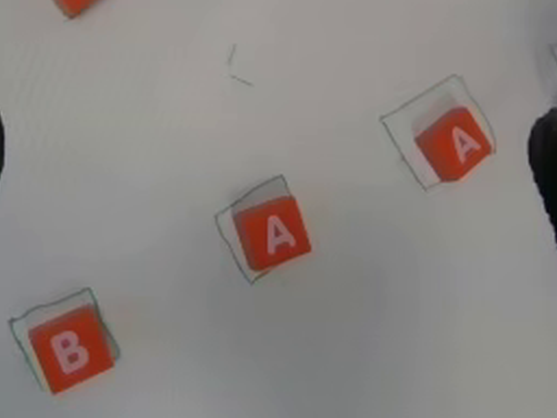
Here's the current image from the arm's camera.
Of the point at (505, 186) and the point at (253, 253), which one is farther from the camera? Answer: The point at (505, 186) is deeper.
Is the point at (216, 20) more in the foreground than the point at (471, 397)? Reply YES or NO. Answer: YES
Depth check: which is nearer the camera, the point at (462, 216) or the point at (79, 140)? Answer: It's the point at (79, 140).
